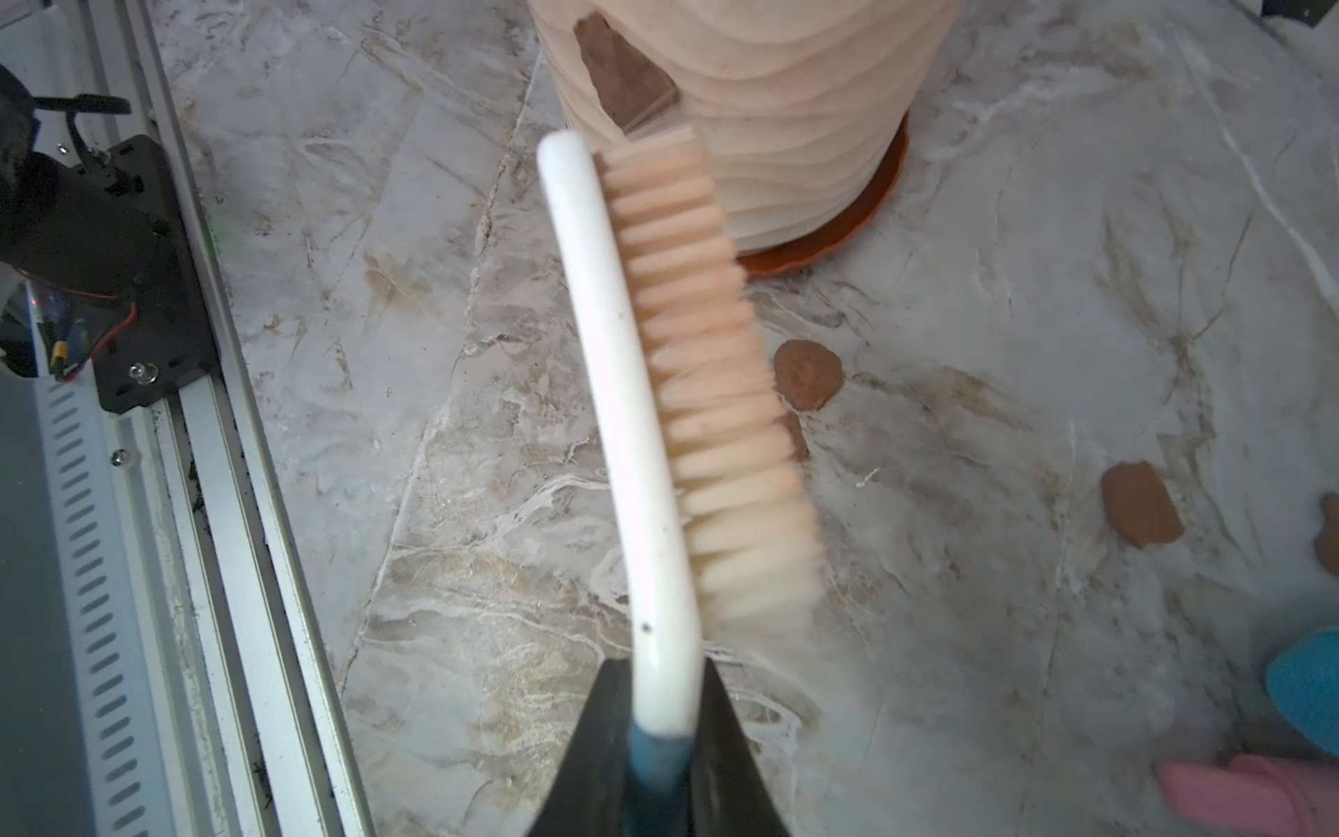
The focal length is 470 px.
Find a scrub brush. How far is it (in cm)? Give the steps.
Position in the image: (713, 510)
Endpoints: (606, 466), (790, 438)
Apparent size = √((790 − 606)² + (466 − 438)²) = 186 px
Real size ≈ 2.9 cm
Depth = focal length × real size ÷ apparent size = 470 × 2.9 ÷ 186 = 7.3 cm
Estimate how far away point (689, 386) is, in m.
0.075
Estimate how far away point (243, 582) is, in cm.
27.1
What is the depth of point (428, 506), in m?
0.274
